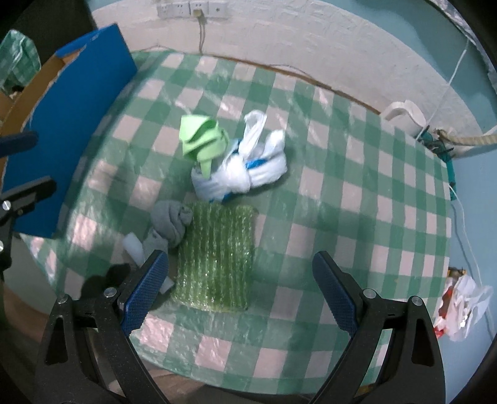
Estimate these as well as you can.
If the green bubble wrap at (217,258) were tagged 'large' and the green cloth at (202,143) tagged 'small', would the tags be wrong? no
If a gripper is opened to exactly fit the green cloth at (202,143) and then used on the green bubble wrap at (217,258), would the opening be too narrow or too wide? too narrow
